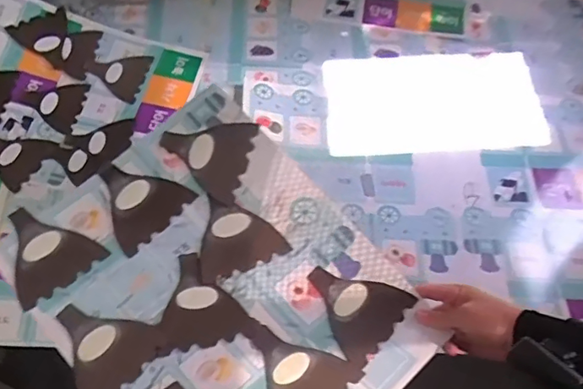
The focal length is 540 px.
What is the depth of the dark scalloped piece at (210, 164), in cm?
69.1
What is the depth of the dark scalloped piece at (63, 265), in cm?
65.8
